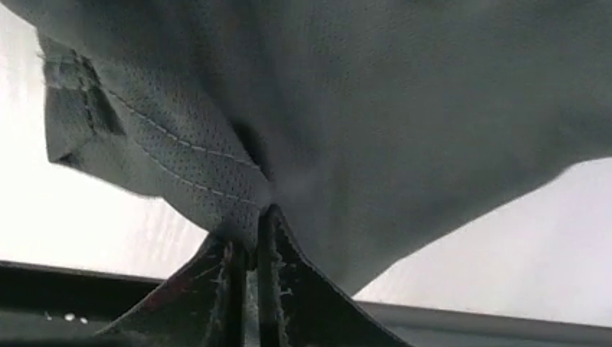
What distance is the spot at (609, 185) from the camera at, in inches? 7.5 inches.
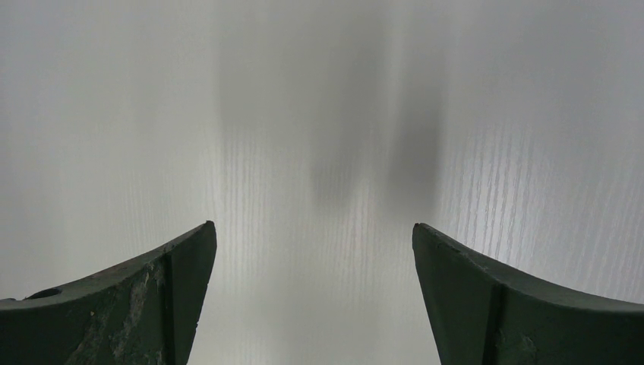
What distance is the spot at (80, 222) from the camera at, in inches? 11.9 inches.
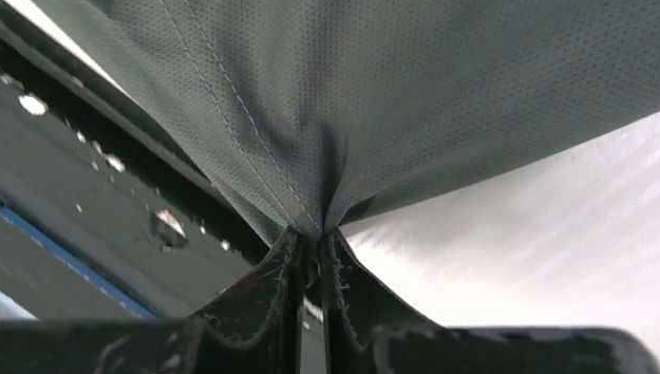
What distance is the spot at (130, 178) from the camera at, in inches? 6.4 inches.
